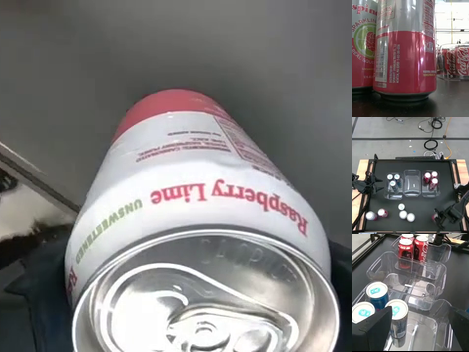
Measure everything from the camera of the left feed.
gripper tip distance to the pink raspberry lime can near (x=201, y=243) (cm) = 4.7
